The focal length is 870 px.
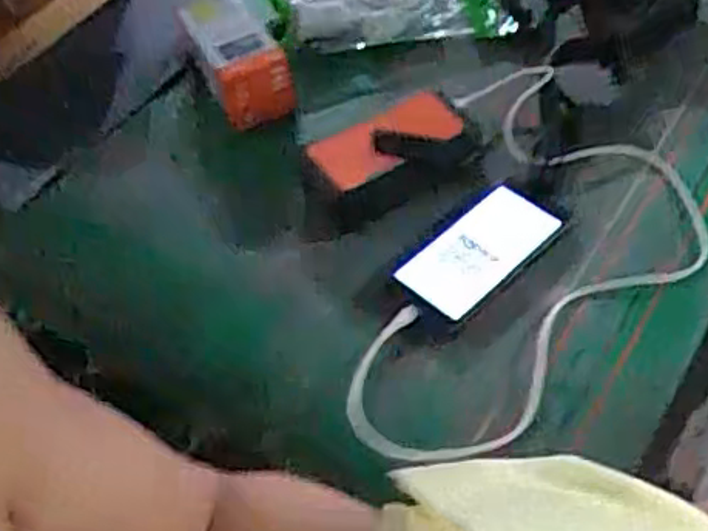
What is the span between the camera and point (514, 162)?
2.469 feet

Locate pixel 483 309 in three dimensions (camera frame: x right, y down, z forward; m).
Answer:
(0.099, 0.034, 0.662)

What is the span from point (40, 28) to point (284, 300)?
19.62 inches

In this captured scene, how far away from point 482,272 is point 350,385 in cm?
13.5

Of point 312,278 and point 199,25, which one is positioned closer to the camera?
point 312,278

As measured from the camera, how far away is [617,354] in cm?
67.5

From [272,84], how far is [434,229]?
0.668 ft

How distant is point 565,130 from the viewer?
2.661 ft

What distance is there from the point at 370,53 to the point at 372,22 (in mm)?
38

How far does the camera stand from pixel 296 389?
685mm

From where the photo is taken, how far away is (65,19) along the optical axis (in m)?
0.979

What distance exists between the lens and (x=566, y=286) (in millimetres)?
683

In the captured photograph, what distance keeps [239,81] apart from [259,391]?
0.286 metres

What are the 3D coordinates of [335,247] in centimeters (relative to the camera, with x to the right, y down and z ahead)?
(-1.5, -1.5, 73.0)

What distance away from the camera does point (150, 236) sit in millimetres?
774

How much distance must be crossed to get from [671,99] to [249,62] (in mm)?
408

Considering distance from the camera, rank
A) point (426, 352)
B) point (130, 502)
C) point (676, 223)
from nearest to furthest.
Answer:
point (130, 502) < point (426, 352) < point (676, 223)

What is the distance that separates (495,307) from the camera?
661mm

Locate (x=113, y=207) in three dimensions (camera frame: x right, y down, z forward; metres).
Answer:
(-0.212, -0.052, 0.795)

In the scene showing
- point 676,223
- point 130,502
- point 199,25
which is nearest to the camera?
point 130,502

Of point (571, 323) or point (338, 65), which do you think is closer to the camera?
point (571, 323)

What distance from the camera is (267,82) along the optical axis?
2.605ft

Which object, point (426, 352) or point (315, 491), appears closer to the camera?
point (315, 491)
